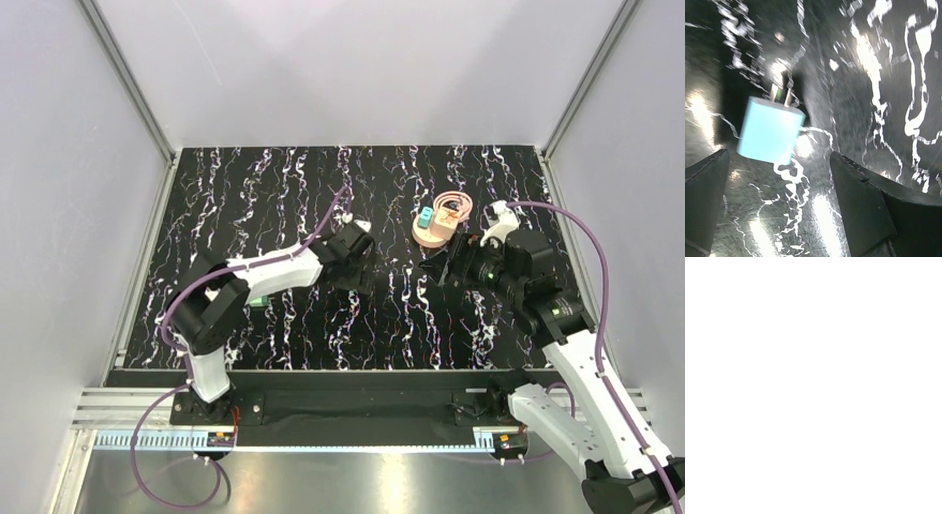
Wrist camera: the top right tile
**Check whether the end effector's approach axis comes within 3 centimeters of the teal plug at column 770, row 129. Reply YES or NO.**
YES

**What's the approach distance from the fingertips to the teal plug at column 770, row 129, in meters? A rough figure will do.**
0.02 meters

